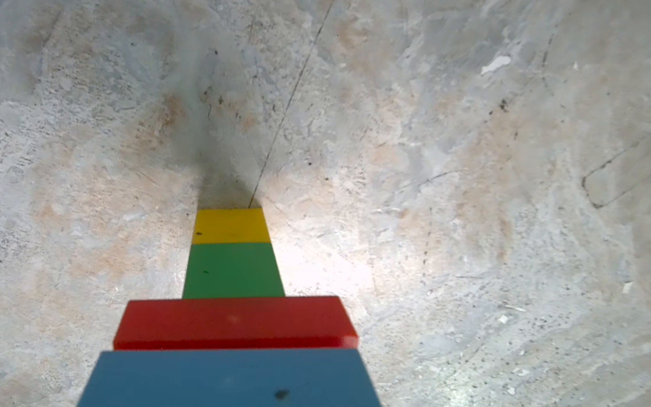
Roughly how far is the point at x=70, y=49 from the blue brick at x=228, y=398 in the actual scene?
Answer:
Estimated: 5.9 in.
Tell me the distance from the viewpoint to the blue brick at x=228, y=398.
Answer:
Estimated at 3.0 in.
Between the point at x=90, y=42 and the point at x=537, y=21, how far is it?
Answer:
approx 7.0 in
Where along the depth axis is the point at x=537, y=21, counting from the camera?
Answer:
That's 7.3 in.
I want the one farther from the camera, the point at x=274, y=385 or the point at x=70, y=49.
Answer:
The more distant is the point at x=70, y=49.
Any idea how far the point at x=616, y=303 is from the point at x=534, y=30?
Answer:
Best guess: 5.5 in.
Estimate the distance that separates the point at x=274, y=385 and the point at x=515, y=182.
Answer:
Roughly 6.4 in.
